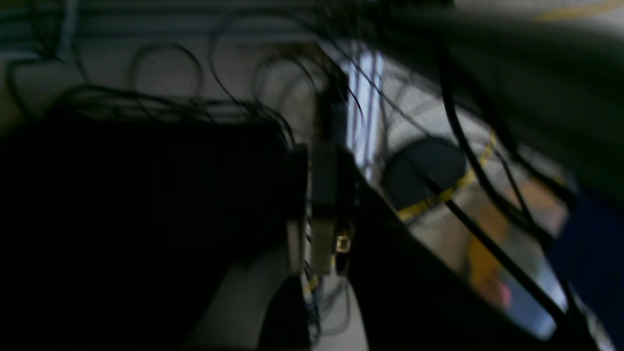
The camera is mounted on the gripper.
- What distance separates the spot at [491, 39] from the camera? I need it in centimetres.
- about 20.8 cm
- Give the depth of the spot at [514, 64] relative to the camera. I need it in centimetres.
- about 18.7 cm
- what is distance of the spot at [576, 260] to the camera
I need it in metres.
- about 0.144 m
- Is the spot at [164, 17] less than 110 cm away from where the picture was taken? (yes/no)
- yes
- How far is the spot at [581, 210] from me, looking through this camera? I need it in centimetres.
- about 14.6 cm
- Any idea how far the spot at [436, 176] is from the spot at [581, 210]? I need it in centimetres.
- about 58.1 cm
